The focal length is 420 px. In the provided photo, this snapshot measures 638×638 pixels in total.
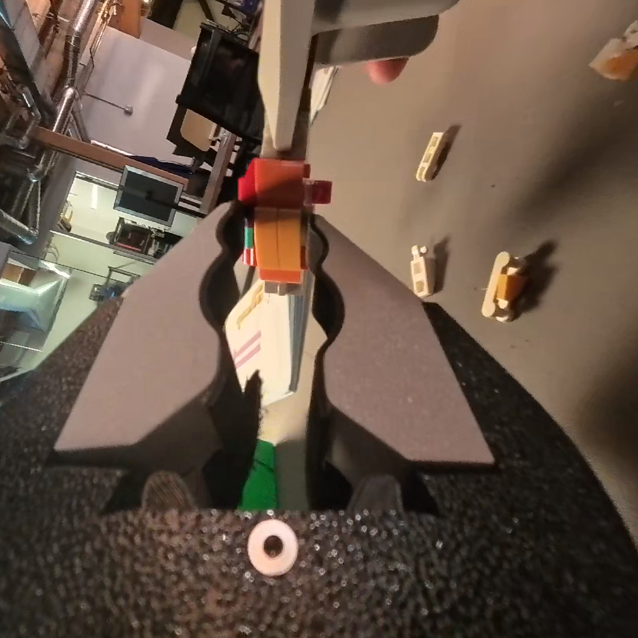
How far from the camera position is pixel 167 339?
82 millimetres

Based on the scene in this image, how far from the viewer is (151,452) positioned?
0.065 m

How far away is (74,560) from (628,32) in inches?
6.73

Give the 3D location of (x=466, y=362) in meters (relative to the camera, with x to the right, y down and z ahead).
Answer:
(0.027, 0.007, 0.086)

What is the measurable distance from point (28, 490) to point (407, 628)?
0.051 m

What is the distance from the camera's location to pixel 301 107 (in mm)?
134

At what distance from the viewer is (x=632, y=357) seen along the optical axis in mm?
108

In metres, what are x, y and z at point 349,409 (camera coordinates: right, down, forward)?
(0.004, 0.014, 0.074)

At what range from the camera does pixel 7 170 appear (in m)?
4.303

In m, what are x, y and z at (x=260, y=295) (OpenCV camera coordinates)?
(-0.053, -0.024, 0.353)

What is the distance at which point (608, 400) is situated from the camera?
0.110 meters

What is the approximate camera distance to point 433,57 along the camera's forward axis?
219 millimetres

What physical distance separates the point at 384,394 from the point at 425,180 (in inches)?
5.71

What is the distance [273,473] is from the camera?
0.269 meters

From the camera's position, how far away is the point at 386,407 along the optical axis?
76 millimetres
